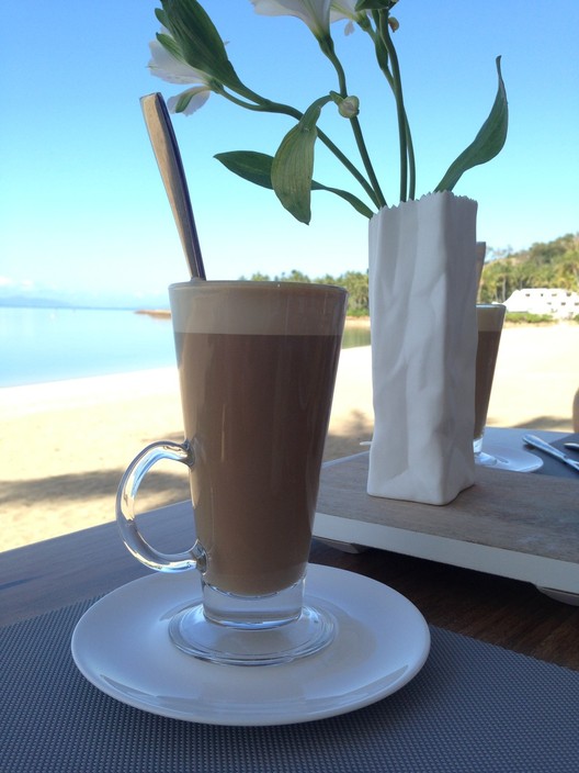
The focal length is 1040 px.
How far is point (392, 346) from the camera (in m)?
0.561
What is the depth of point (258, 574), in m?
0.438
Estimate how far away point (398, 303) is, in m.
0.559
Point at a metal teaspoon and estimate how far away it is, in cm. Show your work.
Position in the image: (173, 177)
Opposite edges: (151, 96), (200, 278)
Span in the image = sqrt((200 - 151)**2 + (278 - 96)**2) = 188 px
Physical span ~ 8.4 cm
Distance = focal length * physical span / span in the image = 1040 * 8.4 / 188 = 46.5 cm
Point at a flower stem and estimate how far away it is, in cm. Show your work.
Position in the image: (398, 107)
Opposite edges: (385, 12), (407, 197)
Span in the image = sqrt((407 - 385)**2 + (197 - 12)**2) = 186 px
Physical span ~ 9.8 cm
Distance = focal length * physical span / span in the image = 1040 * 9.8 / 186 = 54.8 cm
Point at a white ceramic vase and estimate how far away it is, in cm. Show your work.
Position in the image: (422, 348)
Opposite edges: (420, 500), (427, 197)
Span in the image = sqrt((427 - 420)**2 + (500 - 197)**2) = 303 px
Physical span ~ 16.3 cm
Distance = focal length * physical span / span in the image = 1040 * 16.3 / 303 = 55.9 cm
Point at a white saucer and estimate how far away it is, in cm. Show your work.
Position in the image: (239, 690)
Opposite edges: (75, 657), (427, 650)
Span in the image = sqrt((427 - 75)**2 + (657 - 650)**2) = 352 px
Physical span ~ 13.3 cm
Distance = focal length * physical span / span in the image = 1040 * 13.3 / 352 = 39.3 cm
